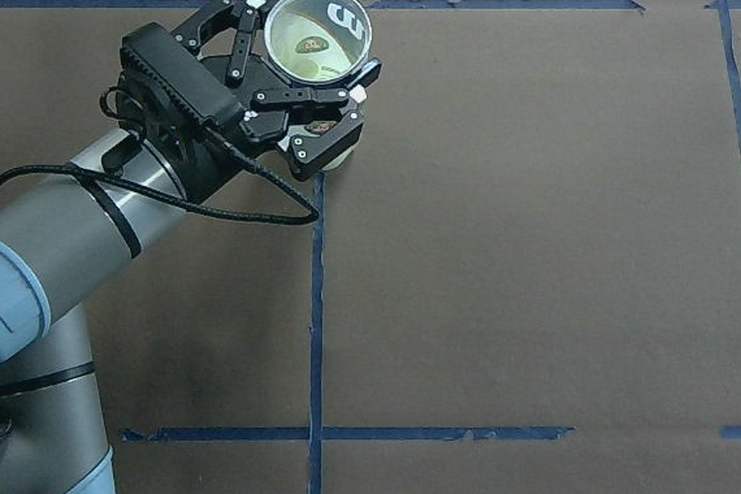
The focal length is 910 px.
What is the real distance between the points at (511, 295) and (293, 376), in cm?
20.2
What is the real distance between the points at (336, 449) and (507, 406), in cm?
14.8
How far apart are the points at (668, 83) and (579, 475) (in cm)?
36.8
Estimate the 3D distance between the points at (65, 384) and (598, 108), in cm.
52.9
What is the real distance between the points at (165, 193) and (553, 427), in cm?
40.3
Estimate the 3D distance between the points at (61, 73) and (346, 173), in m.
0.288
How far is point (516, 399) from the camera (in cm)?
76.7
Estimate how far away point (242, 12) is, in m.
0.663
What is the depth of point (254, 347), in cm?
78.0
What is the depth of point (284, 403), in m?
0.763
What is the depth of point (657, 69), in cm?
87.8
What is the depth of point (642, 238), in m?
0.819
